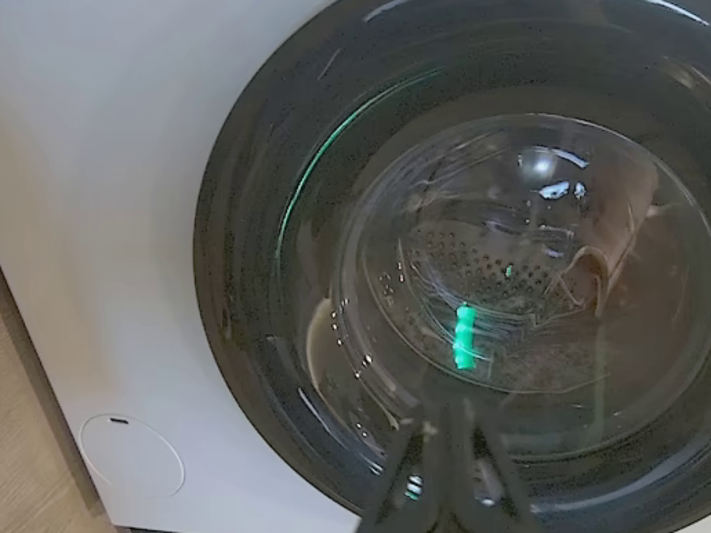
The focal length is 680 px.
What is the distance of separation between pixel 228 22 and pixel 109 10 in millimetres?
85

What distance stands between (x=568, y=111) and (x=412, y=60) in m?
0.105

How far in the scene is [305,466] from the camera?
589 mm

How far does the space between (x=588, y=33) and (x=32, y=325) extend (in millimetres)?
537

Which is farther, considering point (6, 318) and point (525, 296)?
point (6, 318)

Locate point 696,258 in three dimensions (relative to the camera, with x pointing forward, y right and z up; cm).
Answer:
(46.6, 24.8, 0.7)

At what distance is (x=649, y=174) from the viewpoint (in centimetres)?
44.5

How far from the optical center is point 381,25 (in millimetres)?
420

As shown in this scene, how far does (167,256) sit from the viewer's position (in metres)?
0.573

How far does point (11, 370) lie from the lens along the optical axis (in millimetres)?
679

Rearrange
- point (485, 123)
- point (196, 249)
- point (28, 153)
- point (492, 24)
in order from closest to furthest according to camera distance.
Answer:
1. point (492, 24)
2. point (485, 123)
3. point (196, 249)
4. point (28, 153)

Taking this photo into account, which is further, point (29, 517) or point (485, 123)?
point (29, 517)

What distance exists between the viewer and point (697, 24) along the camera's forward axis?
36.4 centimetres

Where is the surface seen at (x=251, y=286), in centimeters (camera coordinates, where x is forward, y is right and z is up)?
(53.1, -7.6, -1.6)

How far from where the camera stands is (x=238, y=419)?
0.637 m

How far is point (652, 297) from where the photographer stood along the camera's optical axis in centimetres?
49.2

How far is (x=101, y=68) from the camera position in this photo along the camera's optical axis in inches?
20.34

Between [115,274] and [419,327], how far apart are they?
0.836 ft

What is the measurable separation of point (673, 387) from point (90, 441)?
56.5cm

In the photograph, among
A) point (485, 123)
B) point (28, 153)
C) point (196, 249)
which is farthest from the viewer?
point (28, 153)

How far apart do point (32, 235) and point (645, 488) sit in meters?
0.553

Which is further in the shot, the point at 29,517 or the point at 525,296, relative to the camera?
the point at 29,517

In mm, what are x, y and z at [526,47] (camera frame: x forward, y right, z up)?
(411, 104, 132)
